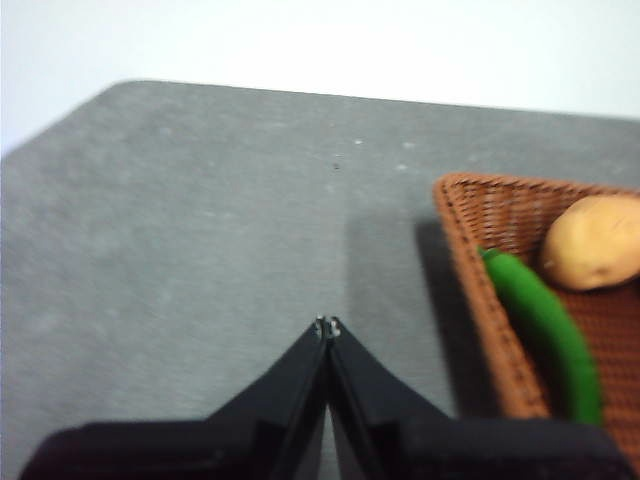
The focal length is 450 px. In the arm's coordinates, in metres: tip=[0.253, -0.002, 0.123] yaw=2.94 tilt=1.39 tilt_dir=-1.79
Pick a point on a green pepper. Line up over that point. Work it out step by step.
Green pepper: pixel (543, 324)
Going straight down, the gripper lands: below the image
Offset right in the image ≈ 0.134 m
Offset up in the image ≈ 0.102 m
Image right, in the arm's axes = (cos(yaw), sin(yaw)) = (cos(2.94), sin(2.94)) = (-0.980, 0.200)
Image up, in the arm's axes = (-sin(yaw), cos(yaw)) = (-0.200, -0.980)
Move = offset right × image right + offset up × image up = 0.134 × (-0.980, 0.200) + 0.102 × (-0.200, -0.980) = (-0.152, -0.073) m
New position = tip + move = (0.253, -0.002) + (-0.152, -0.073) = (0.101, -0.075) m
Distance to move = √((-0.152)² + (-0.073)²) = 0.169 m
Already lined up (within 0.02 m)? 0.169 ≥ 0.02, so no
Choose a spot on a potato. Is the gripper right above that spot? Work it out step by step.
Potato: pixel (592, 242)
Going straight down, the gripper lands: below the image
Offset right in the image ≈ 0.182 m
Offset up in the image ≈ 0.161 m
Image right, in the arm's axes = (cos(yaw), sin(yaw)) = (cos(2.94), sin(2.94)) = (-0.980, 0.200)
Image up, in the arm's axes = (-sin(yaw), cos(yaw)) = (-0.200, -0.980)
Move = offset right × image right + offset up × image up = 0.182 × (-0.980, 0.200) + 0.161 × (-0.200, -0.980) = (-0.211, -0.121) m
New position = tip + move = (0.253, -0.002) + (-0.211, -0.121) = (0.042, -0.123) m
Distance to move = √((-0.211)² + (-0.121)²) = 0.243 m
Lined up (within 0.02 m)? 0.243 ≥ 0.02, so no
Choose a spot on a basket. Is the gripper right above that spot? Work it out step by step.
Basket: pixel (505, 212)
Going straight down, the gripper lands: below the image
Offset right in the image ≈ 0.152 m
Offset up in the image ≈ 0.228 m
Image right, in the arm's axes = (cos(yaw), sin(yaw)) = (cos(2.94), sin(2.94)) = (-0.980, 0.200)
Image up, in the arm's axes = (-sin(yaw), cos(yaw)) = (-0.200, -0.980)
Move = offset right × image right + offset up × image up = 0.152 × (-0.980, 0.200) + 0.228 × (-0.200, -0.980) = (-0.195, -0.193) m
New position = tip + move = (0.253, -0.002) + (-0.195, -0.193) = (0.058, -0.195) m
Distance to move = √((-0.195)² + (-0.193)²) = 0.274 m
Lined up (within 0.02 m)? 0.274 ≥ 0.02, so no
